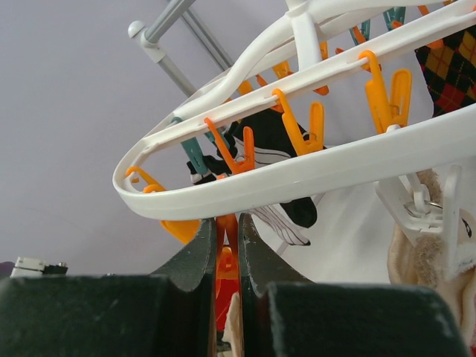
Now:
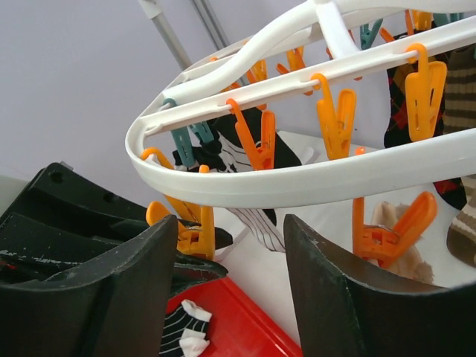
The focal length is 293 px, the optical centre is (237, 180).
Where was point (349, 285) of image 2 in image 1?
on the gripper
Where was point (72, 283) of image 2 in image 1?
on the gripper
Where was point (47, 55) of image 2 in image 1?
[76, 113]
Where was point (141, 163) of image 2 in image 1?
moved
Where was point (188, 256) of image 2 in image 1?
hidden
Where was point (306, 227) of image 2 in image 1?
on the gripper
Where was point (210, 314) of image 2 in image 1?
hidden
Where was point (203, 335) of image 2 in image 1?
out of view
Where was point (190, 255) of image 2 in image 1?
hidden
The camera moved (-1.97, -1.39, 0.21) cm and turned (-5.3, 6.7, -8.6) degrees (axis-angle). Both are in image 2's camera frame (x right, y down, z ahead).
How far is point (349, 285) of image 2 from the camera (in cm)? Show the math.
Match in image 1: it moves with the camera, so can't triangulate
Depth by eye: about 6.8 cm
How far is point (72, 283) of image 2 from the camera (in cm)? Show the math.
Match in image 1: it moves with the camera, so can't triangulate
Depth by eye: about 6.5 cm
